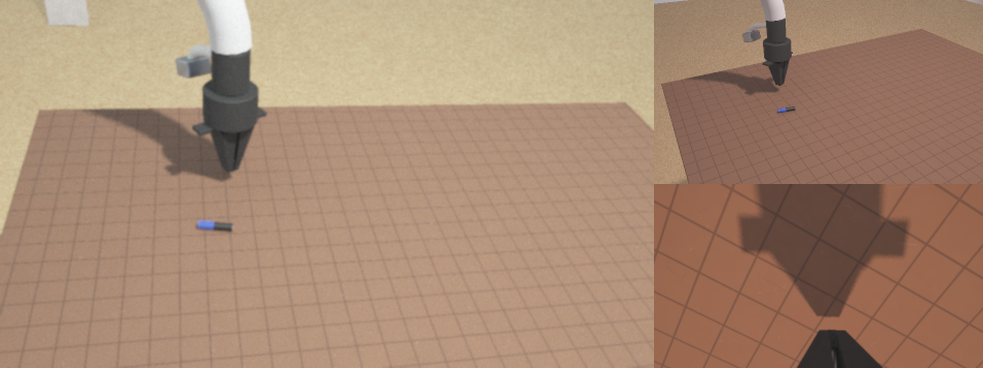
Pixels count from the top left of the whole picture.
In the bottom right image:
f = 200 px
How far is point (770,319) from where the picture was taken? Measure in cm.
Approx. 15.1 centimeters.
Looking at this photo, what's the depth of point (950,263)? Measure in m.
Approx. 0.135 meters.
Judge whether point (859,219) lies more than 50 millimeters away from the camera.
Yep.
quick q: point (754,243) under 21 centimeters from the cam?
Yep.
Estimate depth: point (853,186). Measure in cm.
Approx. 12.2 centimeters.
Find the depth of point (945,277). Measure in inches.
Approx. 5.4 inches.
